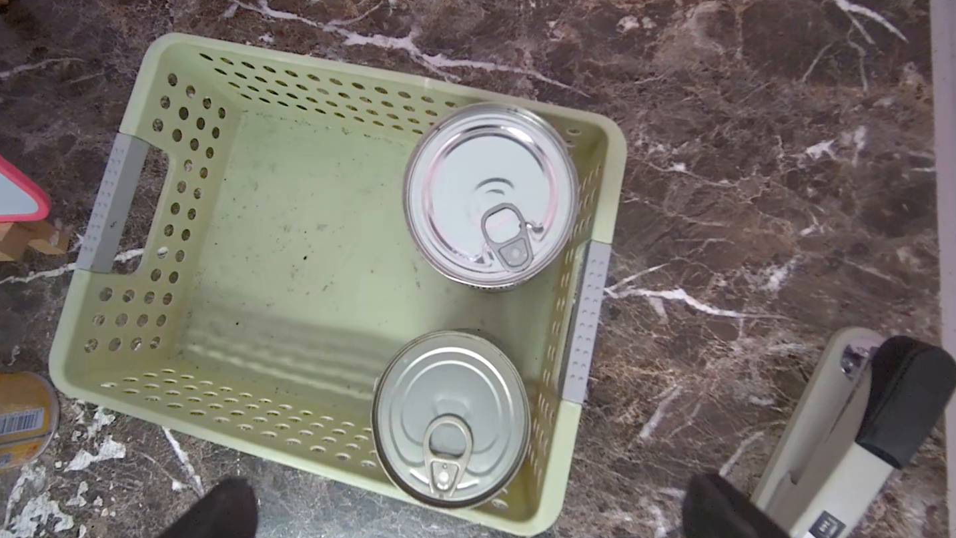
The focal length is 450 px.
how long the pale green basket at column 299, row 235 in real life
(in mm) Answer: It measures roughly 301 mm.
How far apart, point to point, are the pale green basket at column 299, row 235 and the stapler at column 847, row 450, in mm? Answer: ~368 mm
